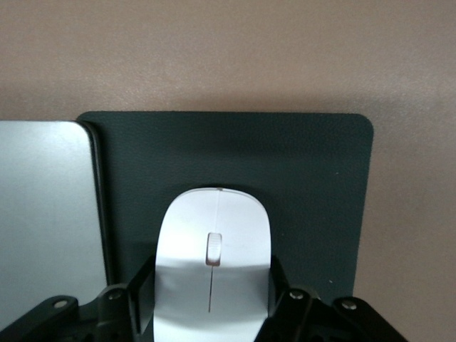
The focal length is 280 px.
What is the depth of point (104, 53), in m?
0.141
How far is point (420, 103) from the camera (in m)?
0.148
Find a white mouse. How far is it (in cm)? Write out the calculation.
Location: (212, 261)
Opposite edges: (156, 263), (269, 268)
Apparent size = √((269 − 156)² + (268 − 263)²) = 113 px
Actual size ≈ 5.6 cm
Distance from the camera = focal length × actual size ÷ apparent size = 280 × 5.6 ÷ 113 = 13.9 cm
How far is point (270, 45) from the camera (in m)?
0.141
